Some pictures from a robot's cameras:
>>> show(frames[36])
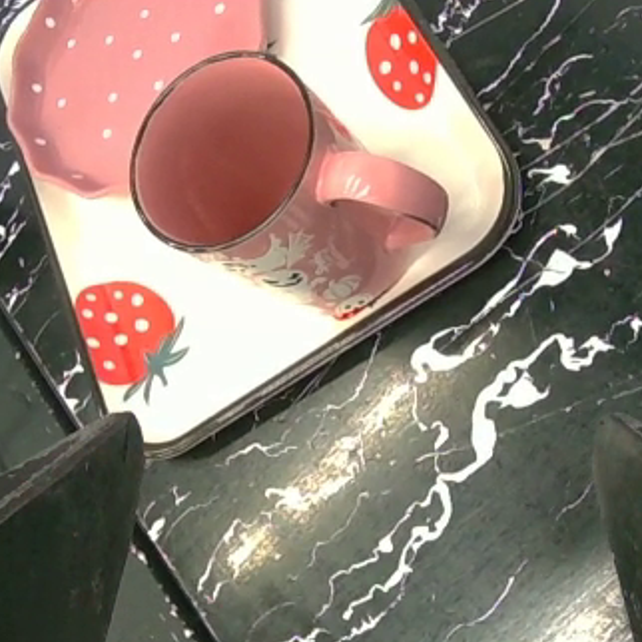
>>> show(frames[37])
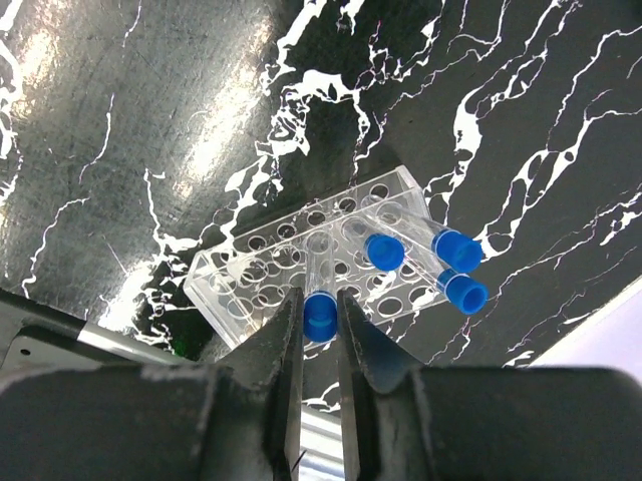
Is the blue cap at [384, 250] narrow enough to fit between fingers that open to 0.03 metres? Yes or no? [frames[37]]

yes

